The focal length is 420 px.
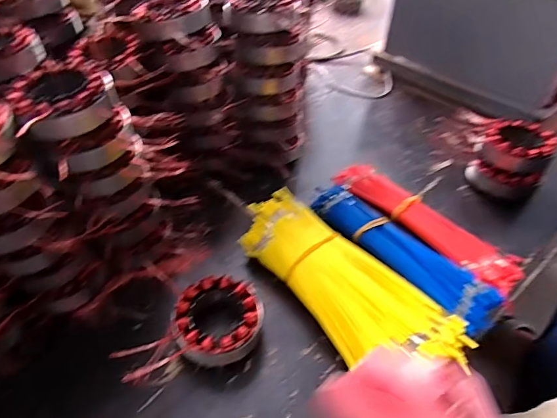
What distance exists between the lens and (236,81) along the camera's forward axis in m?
0.568

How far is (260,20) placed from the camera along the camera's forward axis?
49.2 centimetres

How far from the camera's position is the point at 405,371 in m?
0.281

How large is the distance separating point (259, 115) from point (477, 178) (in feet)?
1.027

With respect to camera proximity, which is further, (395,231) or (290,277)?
(395,231)

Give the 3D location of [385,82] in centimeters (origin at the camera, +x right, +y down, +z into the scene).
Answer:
(20.6, -24.4, 83.1)

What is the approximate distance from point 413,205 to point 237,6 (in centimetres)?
32.7

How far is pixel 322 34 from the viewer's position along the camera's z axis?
98.6 centimetres

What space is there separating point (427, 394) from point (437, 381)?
0.012 m

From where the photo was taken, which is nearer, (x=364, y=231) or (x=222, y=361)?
(x=222, y=361)

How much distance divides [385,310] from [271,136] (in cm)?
28.9

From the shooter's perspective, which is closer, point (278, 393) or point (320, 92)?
point (278, 393)

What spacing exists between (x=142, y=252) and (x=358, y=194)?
294mm

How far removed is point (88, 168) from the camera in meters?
0.376

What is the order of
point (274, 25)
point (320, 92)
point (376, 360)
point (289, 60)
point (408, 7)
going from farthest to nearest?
point (320, 92) → point (408, 7) → point (289, 60) → point (274, 25) → point (376, 360)

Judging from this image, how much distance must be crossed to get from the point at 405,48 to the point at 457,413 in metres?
0.662

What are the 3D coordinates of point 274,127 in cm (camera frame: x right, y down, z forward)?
(-0.7, -11.2, 58.4)

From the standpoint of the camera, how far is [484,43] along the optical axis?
2.167 ft

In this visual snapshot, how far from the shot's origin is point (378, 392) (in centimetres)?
28.2

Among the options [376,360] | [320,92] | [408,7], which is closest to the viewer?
[376,360]

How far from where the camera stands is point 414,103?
77.9 centimetres

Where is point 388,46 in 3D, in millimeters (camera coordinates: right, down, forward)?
(202, -301, 797)

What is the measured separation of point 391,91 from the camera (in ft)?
2.700
